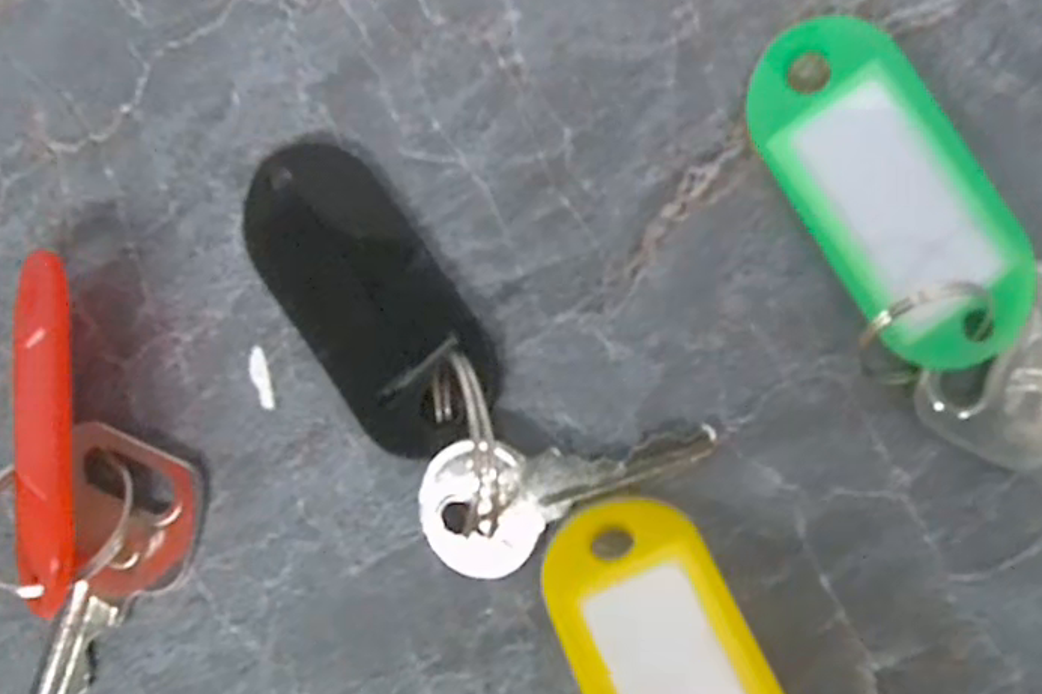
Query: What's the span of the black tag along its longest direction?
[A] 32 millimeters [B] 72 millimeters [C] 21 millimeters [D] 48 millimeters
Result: D
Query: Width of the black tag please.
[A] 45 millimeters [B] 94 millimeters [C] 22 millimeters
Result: C
